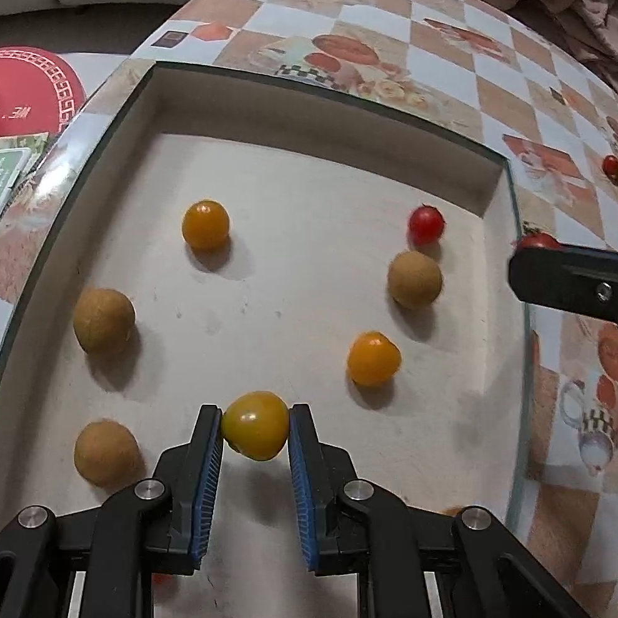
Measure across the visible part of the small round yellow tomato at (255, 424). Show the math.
Real span ≈ 2.1 cm
Edges: (242, 455), (270, 391)
Apparent span = sqrt((270 - 242)^2 + (455 - 391)^2) = 70 px
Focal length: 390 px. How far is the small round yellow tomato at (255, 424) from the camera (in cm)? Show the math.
Depth = focal length * real span / apparent span = 390 * 2.1 / 70 = 11.7 cm
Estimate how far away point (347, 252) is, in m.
0.178
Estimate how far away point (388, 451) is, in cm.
15.0
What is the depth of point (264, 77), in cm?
17.5
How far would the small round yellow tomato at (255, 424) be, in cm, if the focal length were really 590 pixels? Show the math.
Depth = focal length * real span / apparent span = 590 * 2.1 / 70 = 17.7 cm
